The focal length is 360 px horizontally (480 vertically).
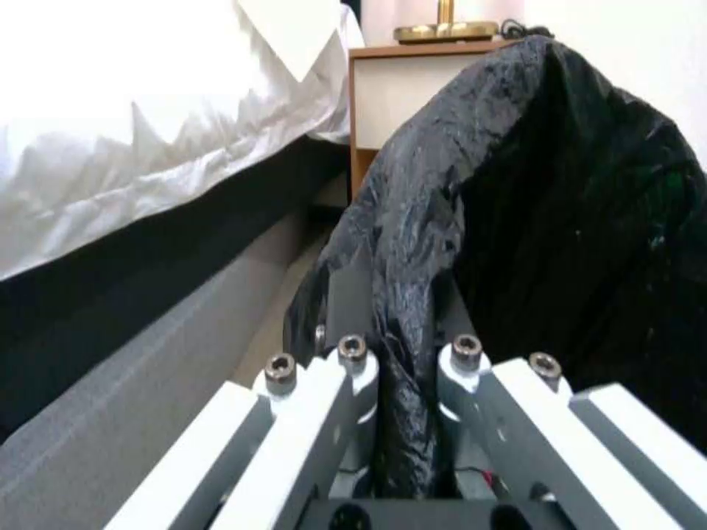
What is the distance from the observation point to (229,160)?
1.725 feet

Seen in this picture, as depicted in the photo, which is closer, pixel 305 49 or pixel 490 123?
pixel 490 123

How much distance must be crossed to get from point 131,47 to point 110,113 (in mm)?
65

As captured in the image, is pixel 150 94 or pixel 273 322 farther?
pixel 273 322

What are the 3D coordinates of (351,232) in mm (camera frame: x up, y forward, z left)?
(9, 143, 0)

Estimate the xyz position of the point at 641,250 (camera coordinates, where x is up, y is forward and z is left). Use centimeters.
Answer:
(0.5, 18.2, -14.9)

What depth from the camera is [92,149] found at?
12.86 inches

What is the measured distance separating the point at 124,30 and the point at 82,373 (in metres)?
0.28

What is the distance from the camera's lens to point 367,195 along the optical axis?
0.14m

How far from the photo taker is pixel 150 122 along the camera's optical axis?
382 mm

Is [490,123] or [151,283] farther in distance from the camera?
[151,283]

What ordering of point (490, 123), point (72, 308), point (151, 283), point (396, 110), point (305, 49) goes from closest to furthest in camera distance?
point (490, 123)
point (72, 308)
point (151, 283)
point (305, 49)
point (396, 110)

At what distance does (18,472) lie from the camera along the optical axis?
0.32 m

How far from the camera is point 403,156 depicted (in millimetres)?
129

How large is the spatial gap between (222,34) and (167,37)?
9.2cm

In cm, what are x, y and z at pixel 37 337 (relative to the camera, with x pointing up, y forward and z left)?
(-5.3, 34.2, 30.2)

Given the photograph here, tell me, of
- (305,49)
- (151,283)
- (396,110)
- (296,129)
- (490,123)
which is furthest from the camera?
(396,110)

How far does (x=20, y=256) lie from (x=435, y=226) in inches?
13.93

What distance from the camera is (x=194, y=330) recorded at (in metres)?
0.52

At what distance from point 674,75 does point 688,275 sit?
948 mm

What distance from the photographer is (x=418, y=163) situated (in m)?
0.12

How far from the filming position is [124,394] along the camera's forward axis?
40.8 centimetres

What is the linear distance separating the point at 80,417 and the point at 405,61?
689 mm
